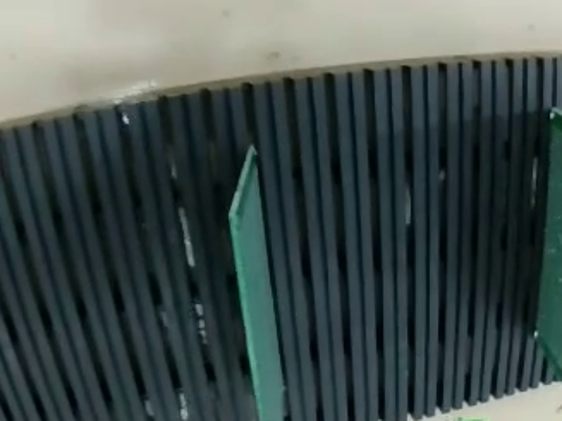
- sensor-to-black slotted rack at 9,306 distance: 23.8cm
- the surface at 377,6 depth estimate: 25.1cm
- the surface at 238,30 depth value: 24.4cm
- 3D dist the black slotted rack at 9,306 to the surface at 277,279: 11.3cm
